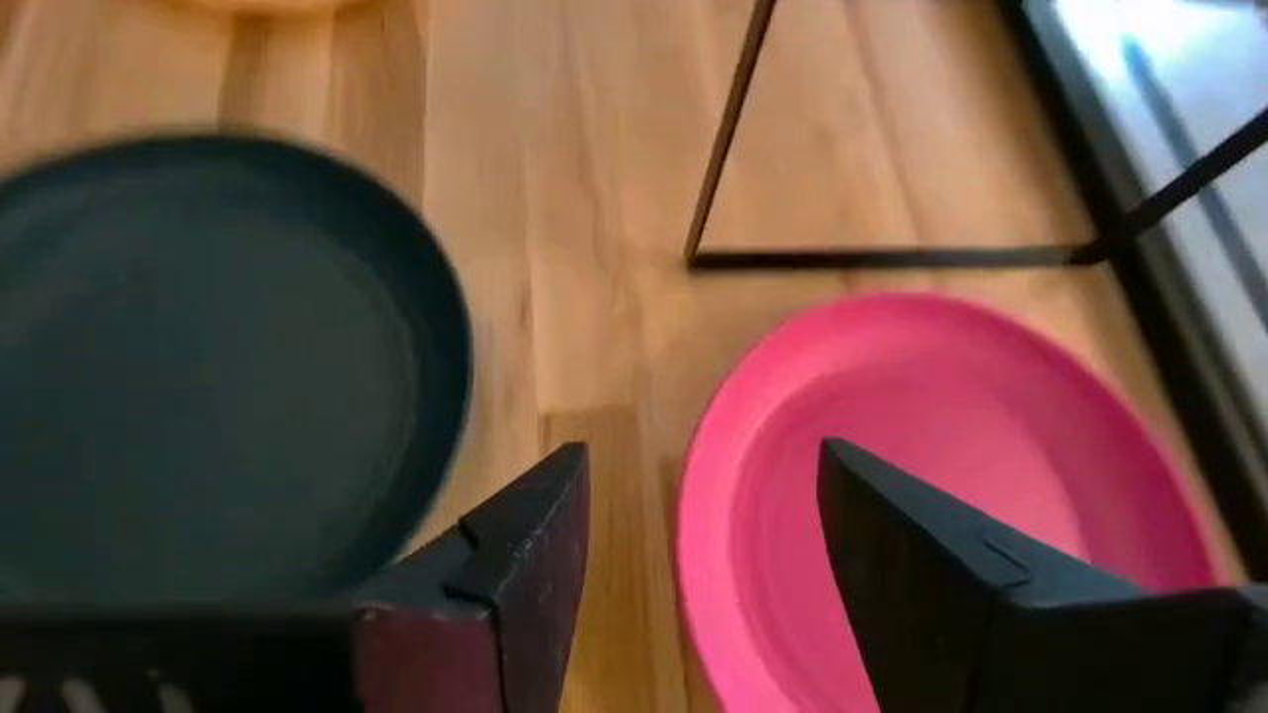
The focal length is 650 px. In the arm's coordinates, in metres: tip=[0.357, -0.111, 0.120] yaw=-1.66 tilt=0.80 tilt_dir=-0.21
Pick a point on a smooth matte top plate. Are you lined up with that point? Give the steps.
Smooth matte top plate: pixel (234, 333)
Spot straight below the gripper: (630, 565)
Gap right in the image: about -0.147 m
Gap up in the image: about 0.077 m
Image right, in the arm's axes = (cos(yaw), sin(yaw)) = (cos(-1.66), sin(-1.66)) = (-0.089, -0.996)
Image up, in the arm's axes = (-sin(yaw), cos(yaw)) = (0.996, -0.089)
Move = gap right * image right + gap up * image up = -0.147 * (-0.089, -0.996) + 0.077 * (0.996, -0.089) = (0.090, 0.140) m
Target = tip + move = (0.357, -0.111) + (0.090, 0.140) = (0.447, 0.029) m
Length of the move = sqrt(0.090^2 + 0.140^2) = 0.166 m
Lined up (within 0.02 m)? 0.166 >= 0.02, so no
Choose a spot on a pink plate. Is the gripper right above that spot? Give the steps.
Pink plate: pixel (900, 373)
Spot straight below the gripper: (630, 565)
Gap right in the image: about 0.107 m
Gap up in the image: about 0.075 m
Image right, in the arm's axes = (cos(yaw), sin(yaw)) = (cos(-1.66), sin(-1.66)) = (-0.089, -0.996)
Image up, in the arm's axes = (-sin(yaw), cos(yaw)) = (0.996, -0.089)
Move = gap right * image right + gap up * image up = 0.107 * (-0.089, -0.996) + 0.075 * (0.996, -0.089) = (0.065, -0.113) m
Target = tip + move = (0.357, -0.111) + (0.065, -0.113) = (0.422, -0.224) m
Length of the move = sqrt(0.065^2 + (-0.113)^2) = 0.130 m
Lined up (within 0.02 m)? 0.130 >= 0.02, so no
